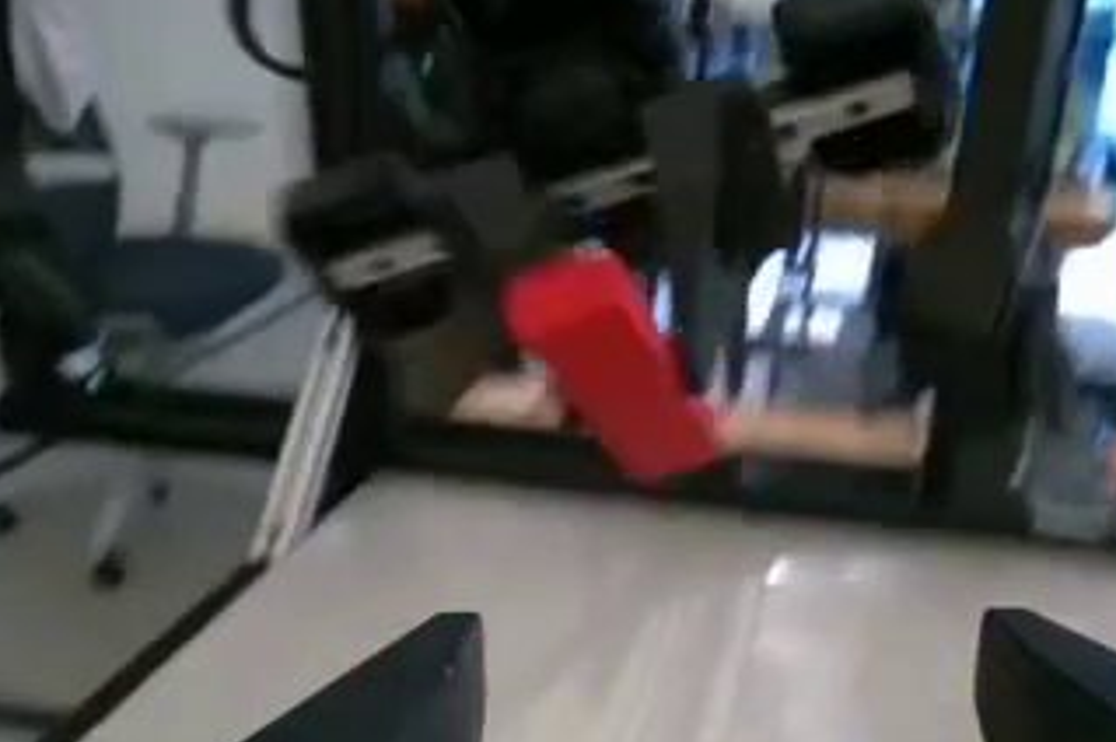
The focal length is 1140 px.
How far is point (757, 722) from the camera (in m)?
0.49
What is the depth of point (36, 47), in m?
2.14
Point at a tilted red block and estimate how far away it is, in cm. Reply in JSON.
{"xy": [613, 372], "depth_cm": 24.9}
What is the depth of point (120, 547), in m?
2.35
